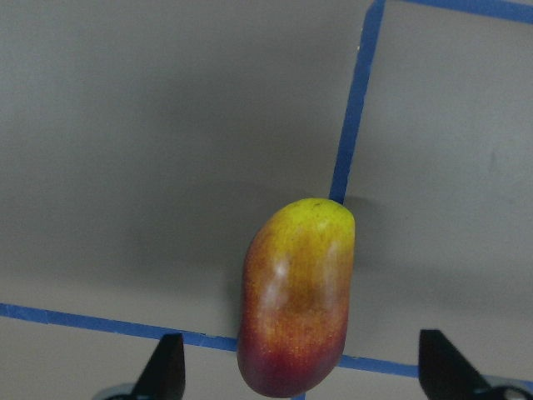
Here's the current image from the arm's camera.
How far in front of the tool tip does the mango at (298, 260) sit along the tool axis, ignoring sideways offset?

Looking down the gripper's axis, the fingertips are behind the mango by 0.036 meters.

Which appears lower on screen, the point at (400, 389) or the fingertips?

In the photo, the point at (400, 389) appears lower than the fingertips.

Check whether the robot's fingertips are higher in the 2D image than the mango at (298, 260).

No.

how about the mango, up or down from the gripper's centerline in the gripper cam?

Going by the hand-eye camera, the hand must shift toward the mango up.

